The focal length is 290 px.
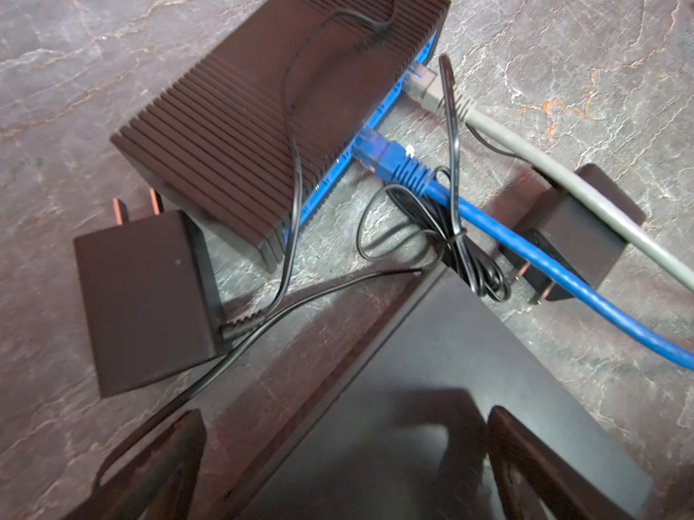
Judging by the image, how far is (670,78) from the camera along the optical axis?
0.197 meters

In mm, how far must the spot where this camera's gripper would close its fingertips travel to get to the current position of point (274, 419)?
33

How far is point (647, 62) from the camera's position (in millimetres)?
197

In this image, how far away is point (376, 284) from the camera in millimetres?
131

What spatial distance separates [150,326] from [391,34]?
0.466ft

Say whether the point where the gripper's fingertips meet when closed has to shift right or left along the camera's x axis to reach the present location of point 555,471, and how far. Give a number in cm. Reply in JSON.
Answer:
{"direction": "right", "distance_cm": 4.9}

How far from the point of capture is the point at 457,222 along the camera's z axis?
0.123 meters

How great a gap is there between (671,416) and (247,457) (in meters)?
0.191

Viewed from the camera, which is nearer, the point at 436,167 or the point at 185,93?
the point at 185,93

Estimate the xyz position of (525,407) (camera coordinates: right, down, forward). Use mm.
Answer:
(61, 47, 101)

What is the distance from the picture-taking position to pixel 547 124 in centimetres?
17.1

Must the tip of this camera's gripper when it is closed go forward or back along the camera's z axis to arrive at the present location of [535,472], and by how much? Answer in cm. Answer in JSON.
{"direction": "back", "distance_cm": 2.3}

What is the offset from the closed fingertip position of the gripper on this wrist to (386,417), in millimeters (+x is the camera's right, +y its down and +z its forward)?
(14, -5, -3)

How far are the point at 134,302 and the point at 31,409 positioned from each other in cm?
5.7

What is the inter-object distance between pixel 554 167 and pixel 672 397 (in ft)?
0.390

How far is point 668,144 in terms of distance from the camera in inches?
7.15

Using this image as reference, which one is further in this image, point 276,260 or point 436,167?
point 436,167

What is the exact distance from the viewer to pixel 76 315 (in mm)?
110

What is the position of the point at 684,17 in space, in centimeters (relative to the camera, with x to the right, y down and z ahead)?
(24.7, -16.6, 21.5)

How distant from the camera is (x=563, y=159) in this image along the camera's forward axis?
0.545ft

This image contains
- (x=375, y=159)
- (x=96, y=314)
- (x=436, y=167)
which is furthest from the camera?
(x=436, y=167)

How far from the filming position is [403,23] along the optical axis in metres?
0.130

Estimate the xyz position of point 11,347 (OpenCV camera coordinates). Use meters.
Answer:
(-0.121, 0.030, 0.105)

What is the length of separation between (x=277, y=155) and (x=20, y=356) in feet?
0.376

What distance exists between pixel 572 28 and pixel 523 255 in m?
0.175

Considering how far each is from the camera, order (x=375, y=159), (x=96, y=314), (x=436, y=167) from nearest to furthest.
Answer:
1. (x=96, y=314)
2. (x=375, y=159)
3. (x=436, y=167)
